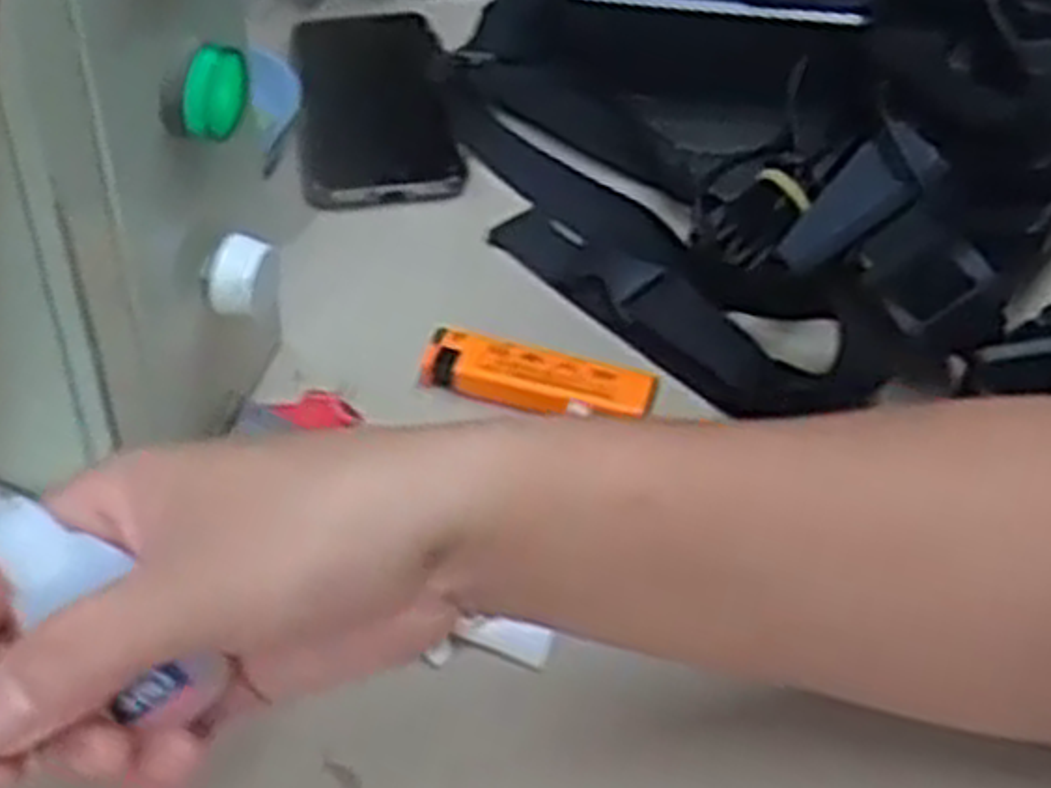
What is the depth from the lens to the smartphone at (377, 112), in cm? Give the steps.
Edge pixels: (375, 14), (375, 207)
Physical size across the view ≈ 8.5 cm
Size in pixels = 207 - 14 = 193 px
Focal length ≈ 1420 px
Depth = focal length × physical size / size in pixels = 1420 × 8.5 / 193 = 62.5 cm
